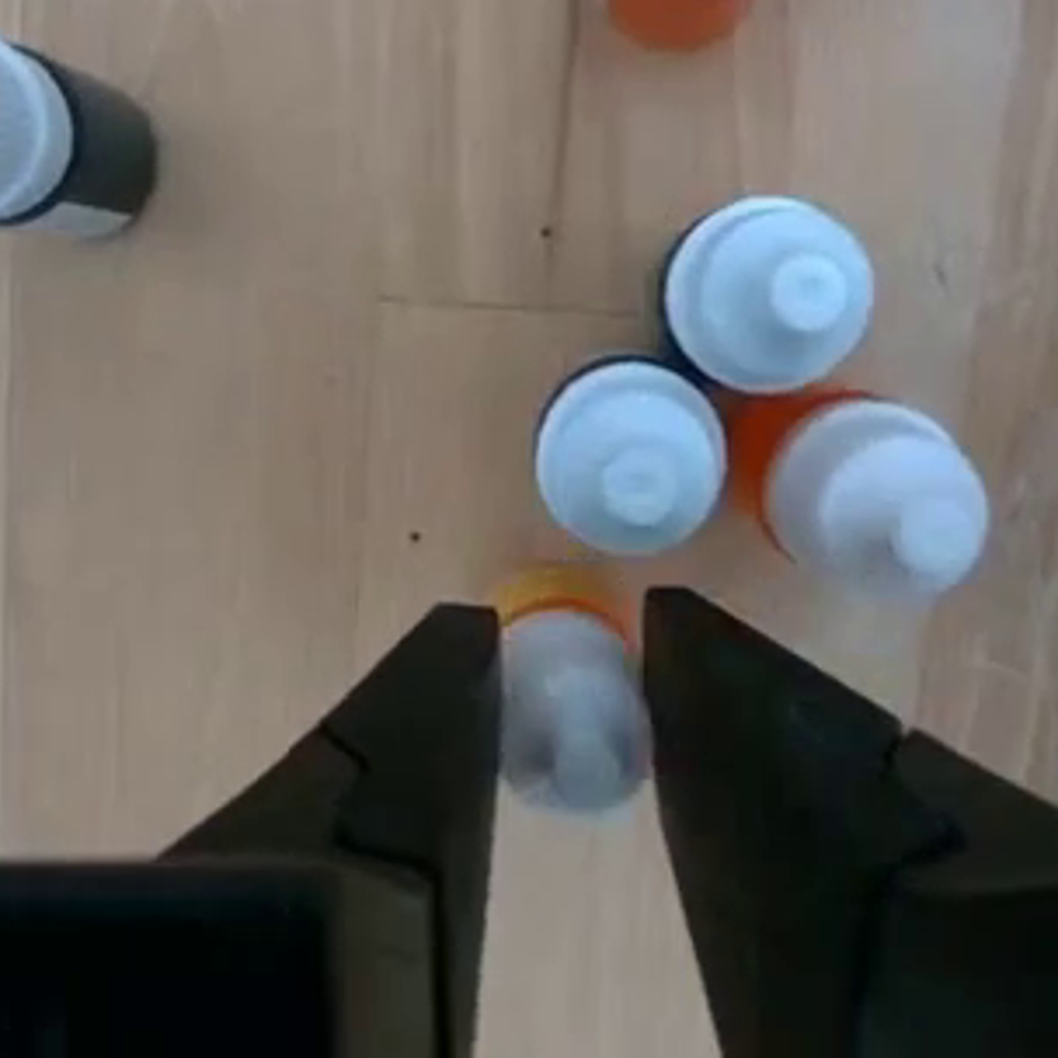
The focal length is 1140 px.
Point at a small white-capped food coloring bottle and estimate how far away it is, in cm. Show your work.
Location: (767, 297)
Opposite edges: (662, 294), (871, 294)
Apparent size = 871 - 662 = 209 px
Physical size ≈ 1.8 cm
Distance = focal length × physical size / apparent size = 1140 × 1.8 / 209 = 9.8 cm
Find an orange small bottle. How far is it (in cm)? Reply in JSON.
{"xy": [562, 680], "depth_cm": 9.8}
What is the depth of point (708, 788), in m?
0.086
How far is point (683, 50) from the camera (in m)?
0.130
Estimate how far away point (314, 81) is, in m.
0.135
